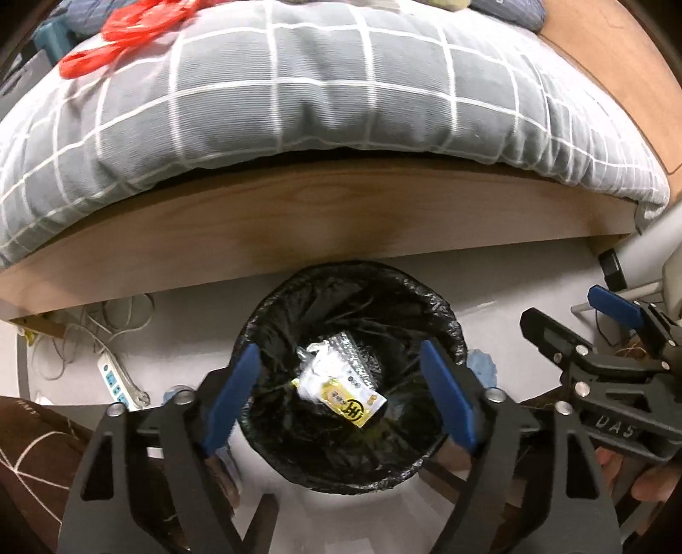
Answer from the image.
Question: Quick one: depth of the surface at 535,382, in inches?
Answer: The depth is 21.6 inches.

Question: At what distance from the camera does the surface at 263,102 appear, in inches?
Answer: Maybe 3.8 inches.

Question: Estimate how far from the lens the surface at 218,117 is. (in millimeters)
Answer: It's about 94 millimeters away.

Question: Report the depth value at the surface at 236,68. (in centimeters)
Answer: I'd say 8.4 centimeters.

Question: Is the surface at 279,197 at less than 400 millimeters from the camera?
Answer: Yes.

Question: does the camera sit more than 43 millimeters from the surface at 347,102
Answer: Yes.

